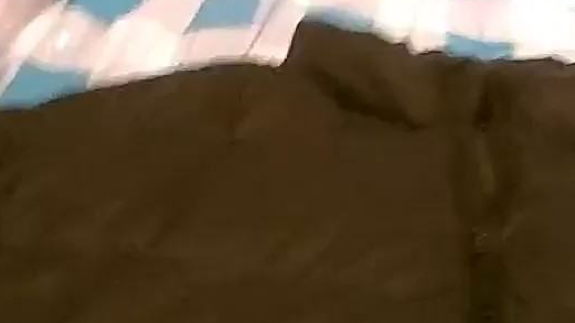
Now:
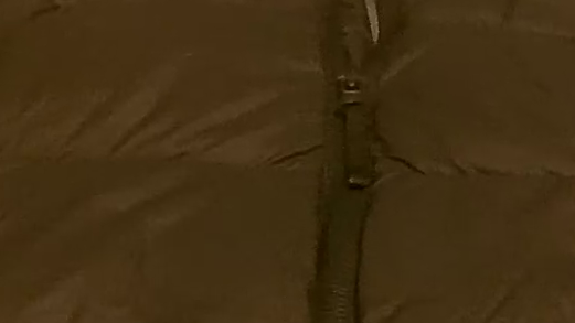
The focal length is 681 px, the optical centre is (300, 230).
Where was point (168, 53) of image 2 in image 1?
[338, 196]
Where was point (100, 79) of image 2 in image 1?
[287, 212]
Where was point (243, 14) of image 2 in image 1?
[393, 168]
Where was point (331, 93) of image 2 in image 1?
[465, 241]
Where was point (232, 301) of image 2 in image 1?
out of view
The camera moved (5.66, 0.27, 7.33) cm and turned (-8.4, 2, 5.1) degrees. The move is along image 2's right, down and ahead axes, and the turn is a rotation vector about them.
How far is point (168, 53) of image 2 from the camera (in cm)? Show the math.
In image 1: (338, 196)
Lens distortion: too large to triangulate
Estimated depth ≈ 26.4 cm
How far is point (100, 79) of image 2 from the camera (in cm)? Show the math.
In image 1: (287, 212)
Lens distortion: too large to triangulate
Estimated depth ≈ 25.2 cm
